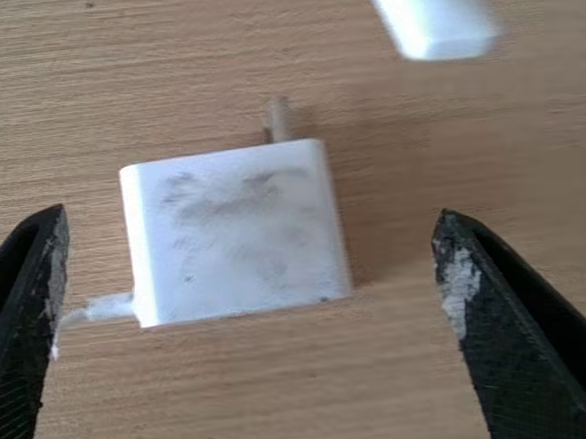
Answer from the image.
**What's nearer the camera in this picture, point (421,279) or the adapter at (236,234)?**
the adapter at (236,234)

**What depth does the camera see point (357,80) at?**
0.226 meters

**Estimate depth: point (508,162).**
0.230 meters

